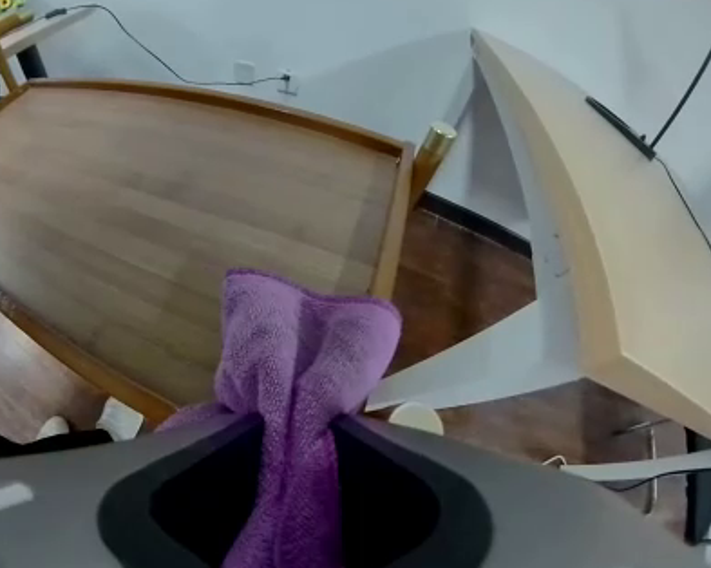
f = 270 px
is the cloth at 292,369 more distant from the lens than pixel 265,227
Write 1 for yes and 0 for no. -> 0
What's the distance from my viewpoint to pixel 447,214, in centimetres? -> Depth: 115.8cm.
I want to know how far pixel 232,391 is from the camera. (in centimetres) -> Around 9.7cm.
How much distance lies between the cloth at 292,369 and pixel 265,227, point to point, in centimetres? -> roughly 11.1cm
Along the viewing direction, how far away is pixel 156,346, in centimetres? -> Pixel 156,346 sits about 11.9cm away.
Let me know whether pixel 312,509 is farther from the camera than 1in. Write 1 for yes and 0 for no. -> 1
